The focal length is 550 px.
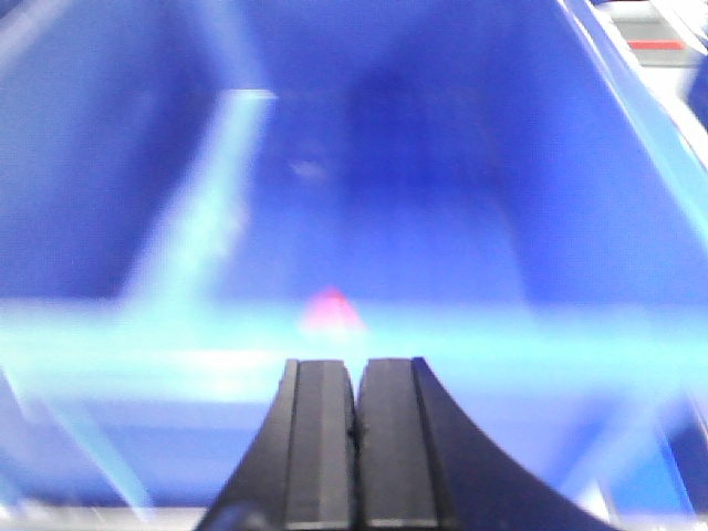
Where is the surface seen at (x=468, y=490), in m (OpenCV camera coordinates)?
(0.015, 0.031, 0.071)

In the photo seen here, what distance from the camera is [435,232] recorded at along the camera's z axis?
0.443m

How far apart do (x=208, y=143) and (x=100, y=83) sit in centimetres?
13.4

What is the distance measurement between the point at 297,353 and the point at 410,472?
9.5 cm

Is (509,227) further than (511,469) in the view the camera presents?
Yes

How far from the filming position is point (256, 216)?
1.522ft

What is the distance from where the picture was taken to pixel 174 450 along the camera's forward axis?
0.241m

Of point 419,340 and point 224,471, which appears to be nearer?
point 419,340

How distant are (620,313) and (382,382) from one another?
208 mm

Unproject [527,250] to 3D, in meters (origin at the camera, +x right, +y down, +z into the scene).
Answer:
(0.128, 0.002, 0.404)

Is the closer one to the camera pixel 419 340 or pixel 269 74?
pixel 419 340

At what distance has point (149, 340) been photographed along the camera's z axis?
0.169 metres

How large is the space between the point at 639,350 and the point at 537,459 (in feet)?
0.325

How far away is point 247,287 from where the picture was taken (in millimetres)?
409

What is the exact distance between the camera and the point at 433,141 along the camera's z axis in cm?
53.5

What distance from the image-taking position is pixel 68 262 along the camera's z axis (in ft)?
1.206

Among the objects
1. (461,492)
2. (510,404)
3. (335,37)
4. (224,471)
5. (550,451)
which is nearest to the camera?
(461,492)

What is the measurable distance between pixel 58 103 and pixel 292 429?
35.3cm

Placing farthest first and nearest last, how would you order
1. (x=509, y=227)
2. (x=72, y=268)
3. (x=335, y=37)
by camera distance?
(x=335, y=37), (x=509, y=227), (x=72, y=268)

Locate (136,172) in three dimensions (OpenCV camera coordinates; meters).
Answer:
(-0.185, -0.065, 0.472)

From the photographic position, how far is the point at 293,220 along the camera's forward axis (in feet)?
1.508

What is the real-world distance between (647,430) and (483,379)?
101 mm

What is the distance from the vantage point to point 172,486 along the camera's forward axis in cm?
28.8
